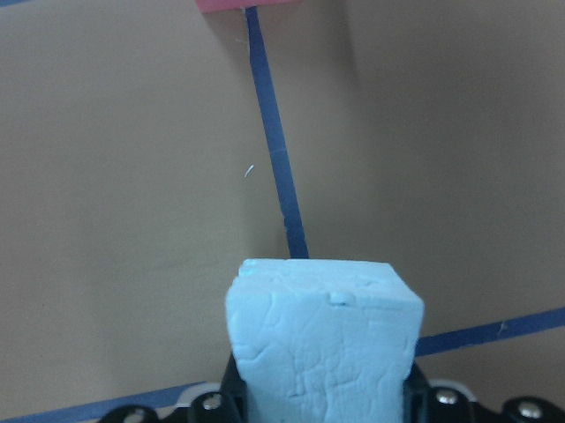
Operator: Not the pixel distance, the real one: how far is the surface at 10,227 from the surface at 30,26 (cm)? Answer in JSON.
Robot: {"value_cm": 11.5}
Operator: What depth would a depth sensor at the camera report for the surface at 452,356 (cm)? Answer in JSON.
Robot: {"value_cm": 22.4}
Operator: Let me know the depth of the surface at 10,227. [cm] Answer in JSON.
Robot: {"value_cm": 22.9}
